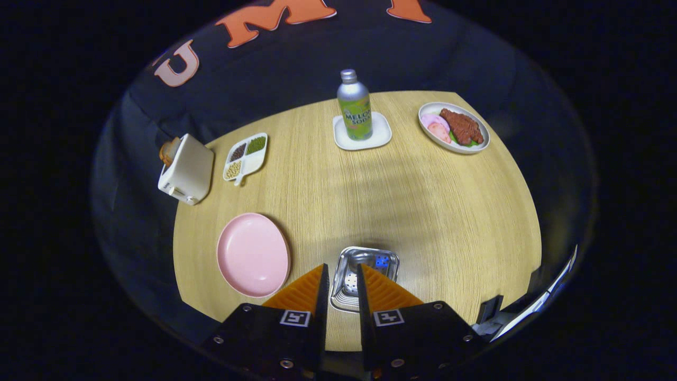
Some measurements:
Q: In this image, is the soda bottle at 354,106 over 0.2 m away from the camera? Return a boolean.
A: true
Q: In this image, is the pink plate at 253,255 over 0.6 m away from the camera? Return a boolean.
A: false
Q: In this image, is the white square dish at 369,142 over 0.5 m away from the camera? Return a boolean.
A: false
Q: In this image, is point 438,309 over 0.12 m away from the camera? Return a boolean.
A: false
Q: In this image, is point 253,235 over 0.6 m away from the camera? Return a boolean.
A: false
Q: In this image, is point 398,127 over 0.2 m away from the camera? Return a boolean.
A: true
